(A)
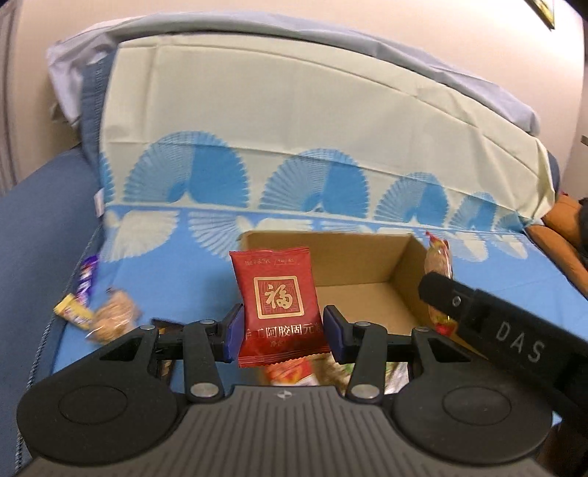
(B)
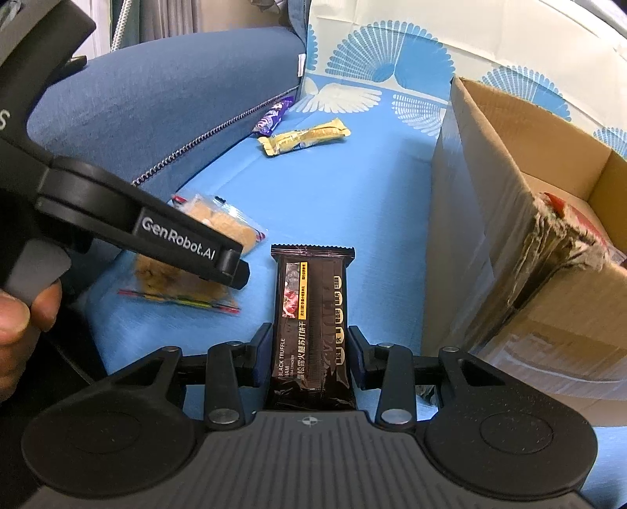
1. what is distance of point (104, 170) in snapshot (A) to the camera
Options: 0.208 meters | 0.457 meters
0.457 meters
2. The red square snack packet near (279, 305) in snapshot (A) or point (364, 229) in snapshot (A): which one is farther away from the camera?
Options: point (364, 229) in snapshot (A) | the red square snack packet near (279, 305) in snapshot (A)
point (364, 229) in snapshot (A)
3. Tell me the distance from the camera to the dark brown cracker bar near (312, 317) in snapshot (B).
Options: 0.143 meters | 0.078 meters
0.143 meters
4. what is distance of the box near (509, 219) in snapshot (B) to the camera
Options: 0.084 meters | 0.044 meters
0.084 meters
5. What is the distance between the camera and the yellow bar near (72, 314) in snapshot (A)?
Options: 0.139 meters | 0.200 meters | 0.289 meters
0.289 meters
